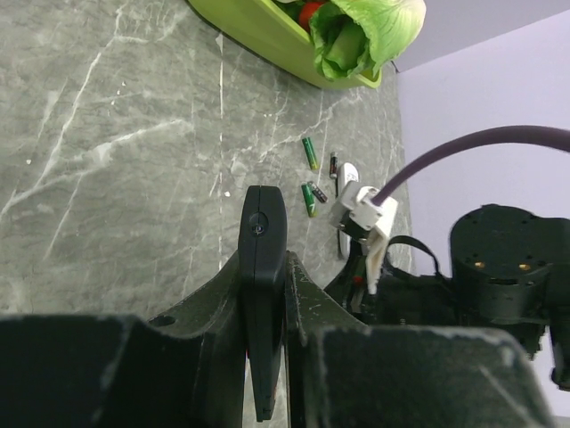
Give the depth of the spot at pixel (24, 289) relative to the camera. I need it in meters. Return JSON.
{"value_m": 0.196}
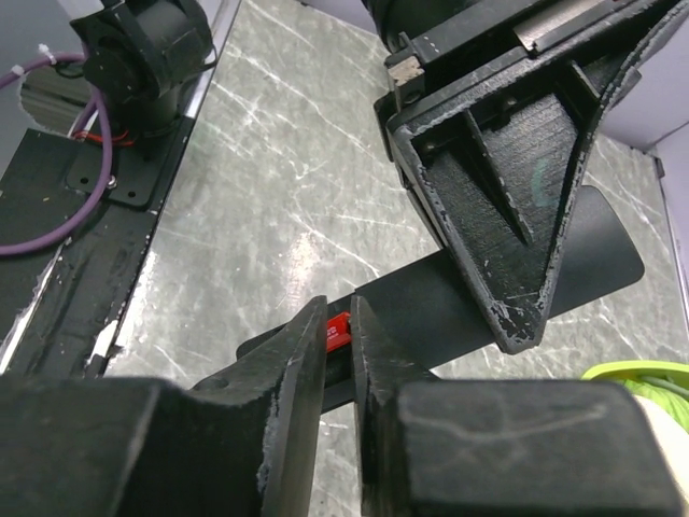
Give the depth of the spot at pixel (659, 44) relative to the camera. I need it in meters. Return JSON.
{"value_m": 0.135}
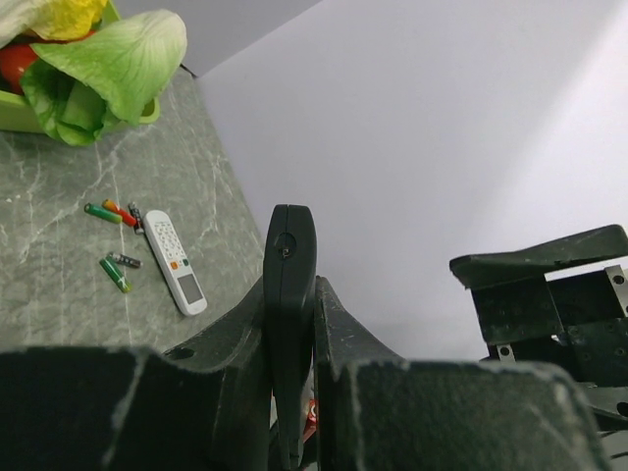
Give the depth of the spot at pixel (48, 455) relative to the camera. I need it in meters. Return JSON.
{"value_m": 0.029}
